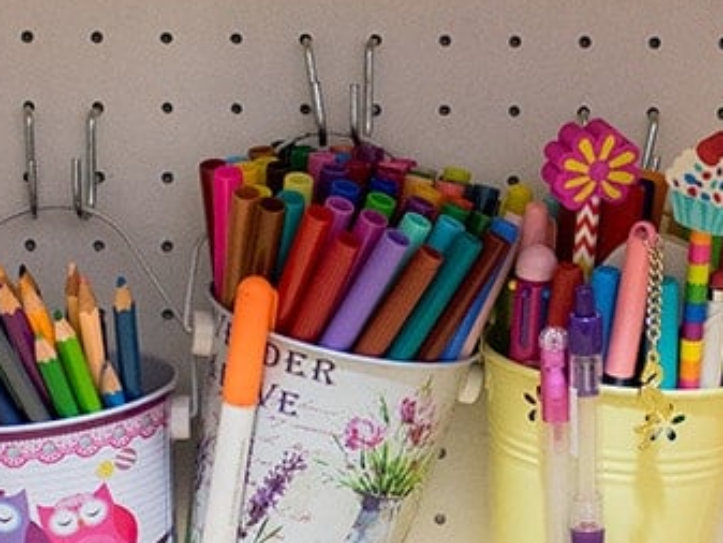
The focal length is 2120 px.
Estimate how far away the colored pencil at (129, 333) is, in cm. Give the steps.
Opposite edges: (122, 279), (131, 400)
Actual size parallel to the image plane ≈ 5.4 cm
Size in pixels = √((131 − 122)² + (400 − 279)²) = 121 px
Depth = focal length × actual size ÷ size in pixels = 2120 × 5.4 ÷ 121 = 94.6 cm
